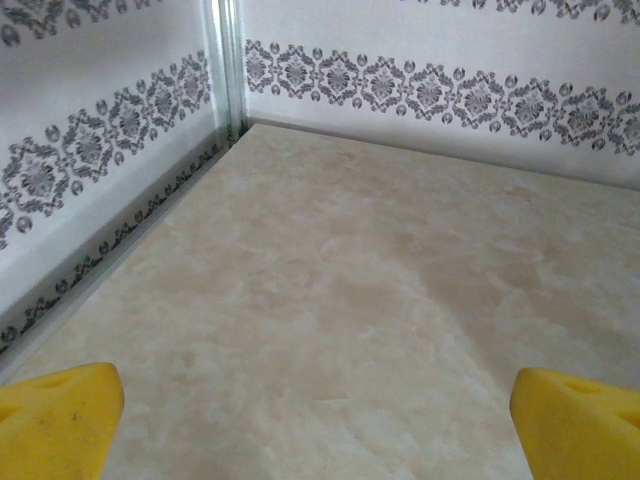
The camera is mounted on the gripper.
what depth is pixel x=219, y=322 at around 31.2 cm
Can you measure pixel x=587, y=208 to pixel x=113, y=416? around 50.5 cm
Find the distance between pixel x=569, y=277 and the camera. around 36.0 cm
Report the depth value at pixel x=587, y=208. around 44.0 cm
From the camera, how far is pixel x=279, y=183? around 46.0 cm
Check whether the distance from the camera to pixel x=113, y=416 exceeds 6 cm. yes
